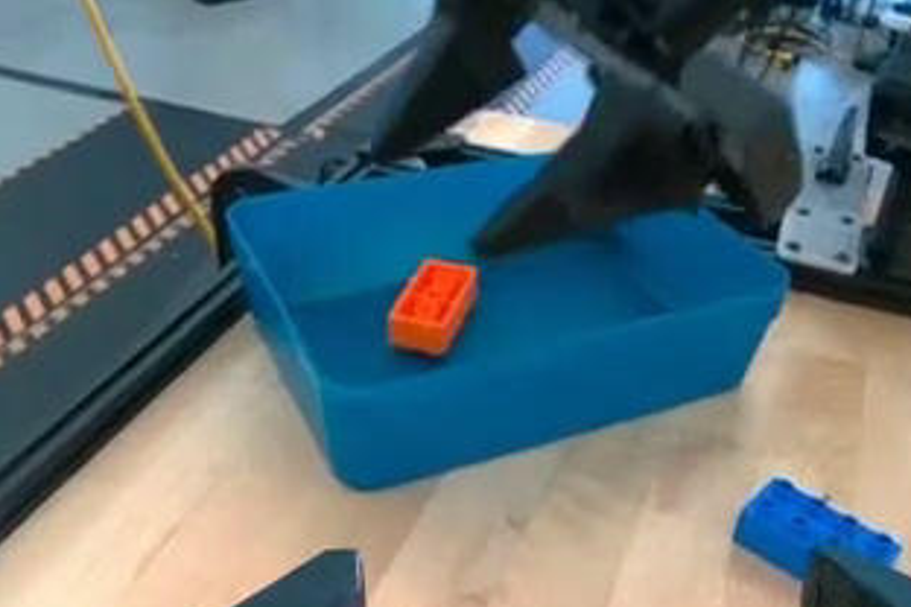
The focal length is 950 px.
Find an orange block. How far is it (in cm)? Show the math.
Pixel: (433, 304)
Edge pixels: (400, 290), (465, 322)
Apparent size = sqrt((465 - 400)^2 + (322 - 290)^2) = 72 px
True size: about 4.1 cm
Distance = focal length * true size / apparent size = 950 * 4.1 / 72 = 54.1 cm
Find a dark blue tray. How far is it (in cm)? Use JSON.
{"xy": [518, 374], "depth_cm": 42.8}
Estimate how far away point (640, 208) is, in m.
0.331
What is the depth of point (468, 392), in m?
0.422
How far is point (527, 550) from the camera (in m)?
0.421
